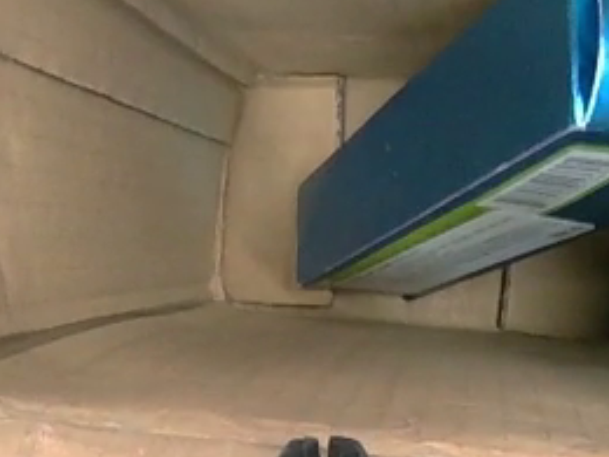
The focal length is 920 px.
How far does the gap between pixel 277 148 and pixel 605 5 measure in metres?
0.18

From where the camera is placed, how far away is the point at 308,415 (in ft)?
0.54

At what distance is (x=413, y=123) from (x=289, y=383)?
8.6 centimetres

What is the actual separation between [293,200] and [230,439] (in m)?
0.19

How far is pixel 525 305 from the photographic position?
330 millimetres

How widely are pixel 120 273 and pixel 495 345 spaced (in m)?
0.12

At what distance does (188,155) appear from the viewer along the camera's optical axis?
0.30m

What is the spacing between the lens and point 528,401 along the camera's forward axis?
186 mm

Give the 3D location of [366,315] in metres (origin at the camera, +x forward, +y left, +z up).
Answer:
(0.344, -0.023, -0.033)

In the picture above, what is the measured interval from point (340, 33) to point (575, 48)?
10.8 centimetres

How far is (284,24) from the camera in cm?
27.1

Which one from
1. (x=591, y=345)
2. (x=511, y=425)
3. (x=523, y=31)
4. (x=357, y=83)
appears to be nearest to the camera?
(x=511, y=425)

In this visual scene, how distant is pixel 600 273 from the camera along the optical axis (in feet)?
1.06

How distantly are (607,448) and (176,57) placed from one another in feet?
0.58

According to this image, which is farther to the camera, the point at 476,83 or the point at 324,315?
the point at 324,315

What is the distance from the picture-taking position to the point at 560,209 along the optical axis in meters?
0.23

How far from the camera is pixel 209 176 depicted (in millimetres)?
325

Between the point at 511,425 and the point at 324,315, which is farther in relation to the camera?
the point at 324,315

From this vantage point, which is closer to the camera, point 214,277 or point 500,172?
point 500,172

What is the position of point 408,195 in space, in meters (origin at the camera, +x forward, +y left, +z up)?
(0.244, -0.028, 0.008)

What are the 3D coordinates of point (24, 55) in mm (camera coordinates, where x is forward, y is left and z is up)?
(197, 58, 35)

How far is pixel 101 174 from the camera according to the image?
23.9cm

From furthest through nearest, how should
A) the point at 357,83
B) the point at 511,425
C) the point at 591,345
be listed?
the point at 357,83, the point at 591,345, the point at 511,425
